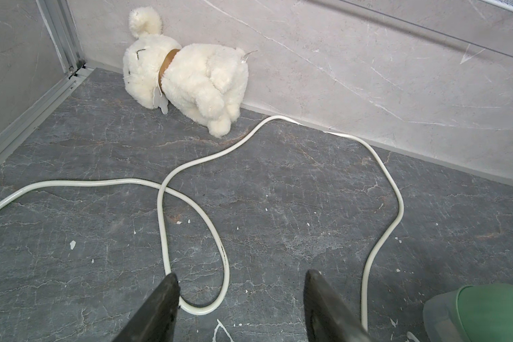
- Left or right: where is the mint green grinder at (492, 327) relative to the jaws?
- right
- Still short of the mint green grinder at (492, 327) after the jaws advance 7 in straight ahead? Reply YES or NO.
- NO
